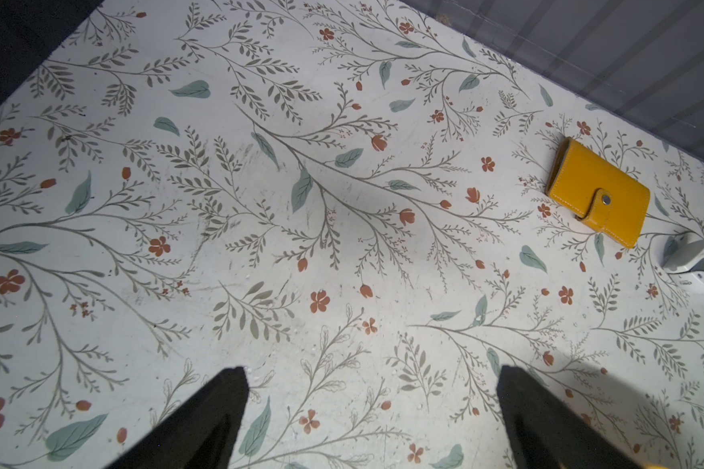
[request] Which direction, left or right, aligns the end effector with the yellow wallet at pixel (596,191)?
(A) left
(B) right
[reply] B
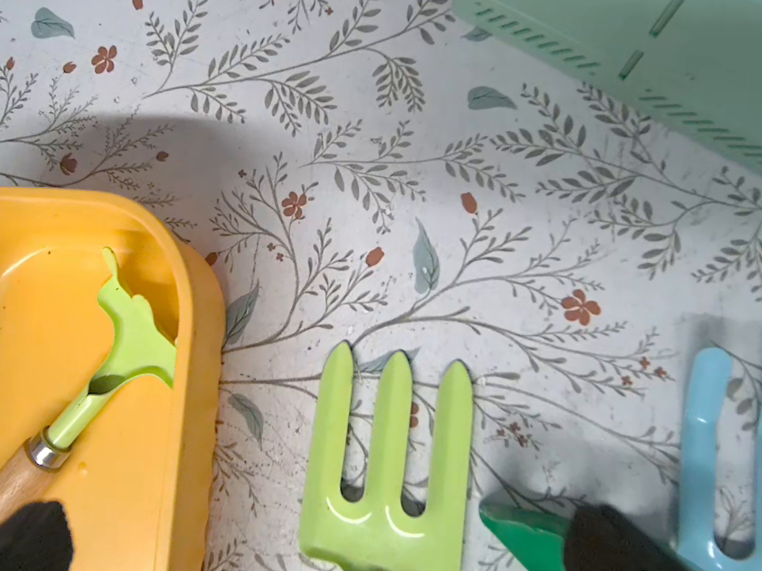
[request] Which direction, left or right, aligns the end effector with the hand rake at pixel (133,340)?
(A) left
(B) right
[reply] A
